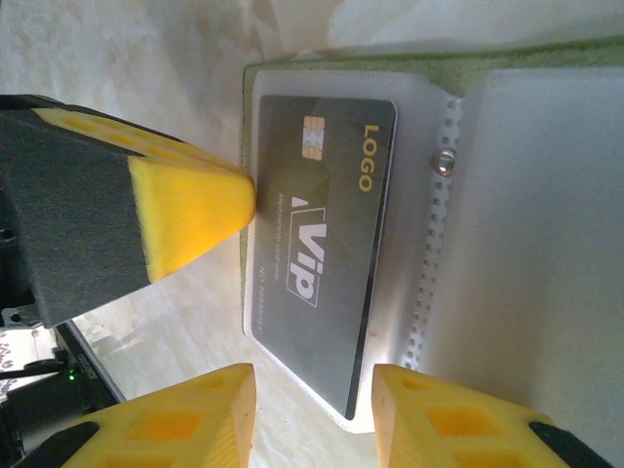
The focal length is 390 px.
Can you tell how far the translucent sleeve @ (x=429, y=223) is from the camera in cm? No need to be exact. ~9 centimeters
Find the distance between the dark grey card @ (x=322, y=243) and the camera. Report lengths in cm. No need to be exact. ~11 centimeters
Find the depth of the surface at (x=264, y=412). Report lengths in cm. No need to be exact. ~17 centimeters
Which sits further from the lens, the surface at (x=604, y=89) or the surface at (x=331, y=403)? the surface at (x=331, y=403)
